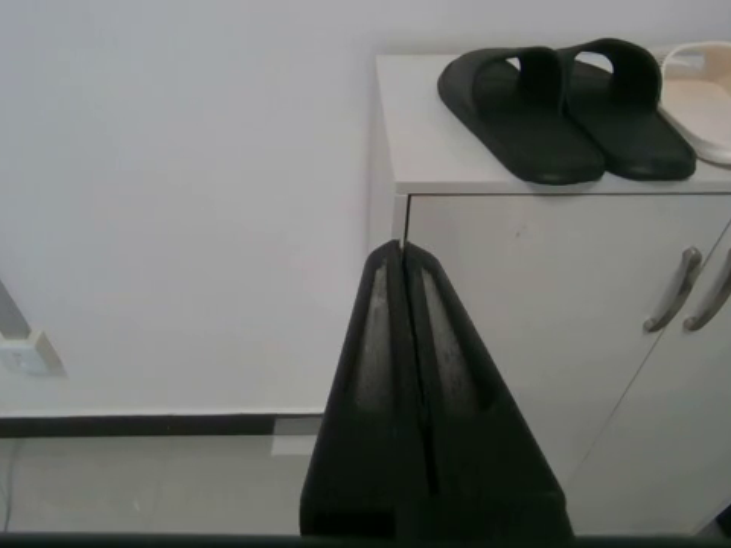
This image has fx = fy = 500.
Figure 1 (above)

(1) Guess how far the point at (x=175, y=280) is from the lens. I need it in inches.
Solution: 26.7
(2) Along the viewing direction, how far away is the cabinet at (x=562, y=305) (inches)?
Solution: 15.1
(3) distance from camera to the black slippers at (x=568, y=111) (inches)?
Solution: 14.4
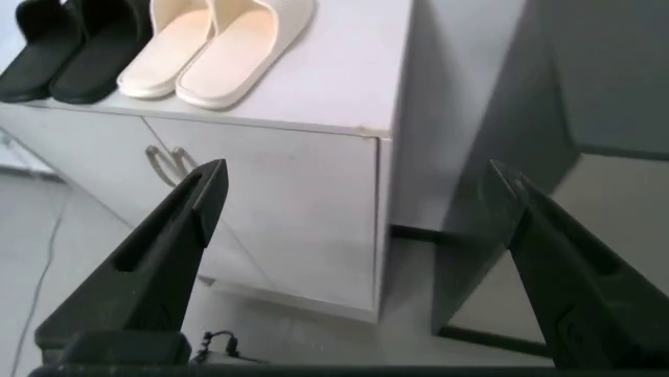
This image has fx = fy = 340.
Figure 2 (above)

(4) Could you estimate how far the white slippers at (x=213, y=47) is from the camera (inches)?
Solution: 14.1
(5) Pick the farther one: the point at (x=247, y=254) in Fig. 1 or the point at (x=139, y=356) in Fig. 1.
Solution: point at (x=139, y=356) in Fig. 1
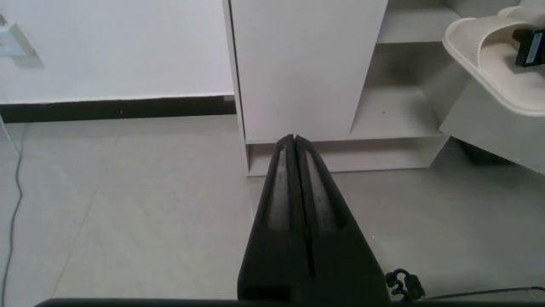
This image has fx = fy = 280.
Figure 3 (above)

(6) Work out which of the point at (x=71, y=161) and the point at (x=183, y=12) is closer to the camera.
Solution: point at (x=183, y=12)
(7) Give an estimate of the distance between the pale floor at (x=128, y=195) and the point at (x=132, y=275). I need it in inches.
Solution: 7.5
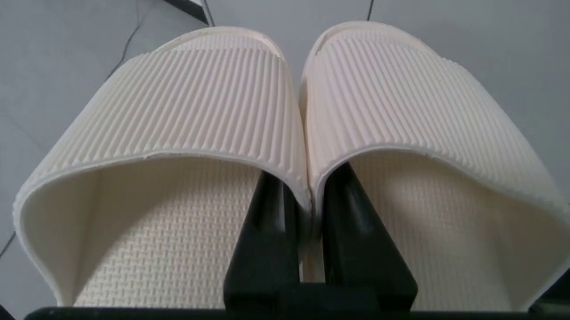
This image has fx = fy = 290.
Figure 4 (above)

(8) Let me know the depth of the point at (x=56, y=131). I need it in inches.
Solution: 36.1
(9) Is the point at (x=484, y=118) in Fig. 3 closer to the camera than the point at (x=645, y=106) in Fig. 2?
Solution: No
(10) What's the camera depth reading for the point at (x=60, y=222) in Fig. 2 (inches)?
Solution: 42.9
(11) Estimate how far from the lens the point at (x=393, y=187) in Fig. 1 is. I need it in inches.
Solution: 12.2
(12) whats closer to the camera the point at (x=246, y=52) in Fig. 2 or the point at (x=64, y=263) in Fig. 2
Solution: point at (x=246, y=52) in Fig. 2
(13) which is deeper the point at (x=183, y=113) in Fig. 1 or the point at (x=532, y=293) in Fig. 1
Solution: point at (x=183, y=113) in Fig. 1
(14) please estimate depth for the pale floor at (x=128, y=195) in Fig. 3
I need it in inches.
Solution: 25.9
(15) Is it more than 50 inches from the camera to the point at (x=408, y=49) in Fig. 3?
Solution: No
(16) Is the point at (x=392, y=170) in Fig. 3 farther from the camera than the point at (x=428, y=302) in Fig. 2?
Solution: No
